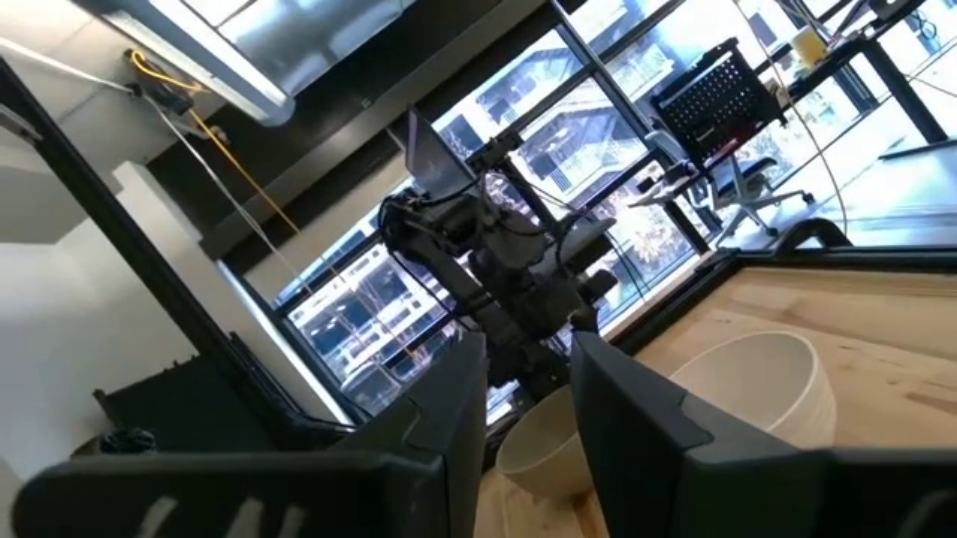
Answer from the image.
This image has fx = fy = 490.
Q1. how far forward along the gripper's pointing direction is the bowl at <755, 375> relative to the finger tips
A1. Around 26.9 cm forward.

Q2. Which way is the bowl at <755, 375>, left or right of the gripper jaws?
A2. Easy: right.

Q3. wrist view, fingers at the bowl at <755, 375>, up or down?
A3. The gripper should go down.

